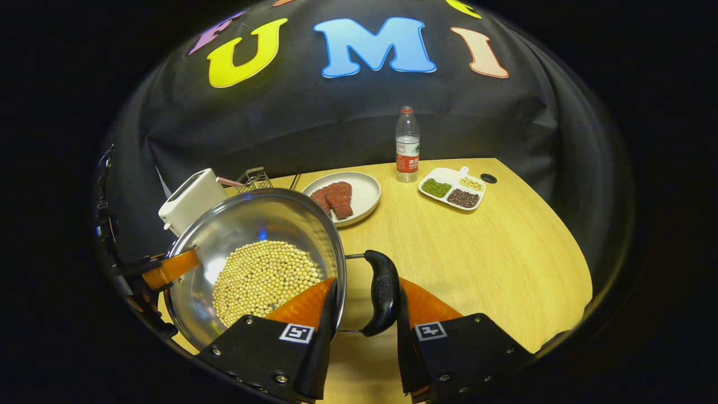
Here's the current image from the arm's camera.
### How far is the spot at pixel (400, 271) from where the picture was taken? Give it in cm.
27.2 centimetres

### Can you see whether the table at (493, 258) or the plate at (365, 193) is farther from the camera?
the plate

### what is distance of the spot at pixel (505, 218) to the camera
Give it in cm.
31.0 centimetres

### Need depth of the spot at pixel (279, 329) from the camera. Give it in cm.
5.8 centimetres

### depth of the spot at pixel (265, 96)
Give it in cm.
39.2 centimetres

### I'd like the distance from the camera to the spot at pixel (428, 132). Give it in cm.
48.9 centimetres

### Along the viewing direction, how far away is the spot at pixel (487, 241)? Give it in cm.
27.9 centimetres

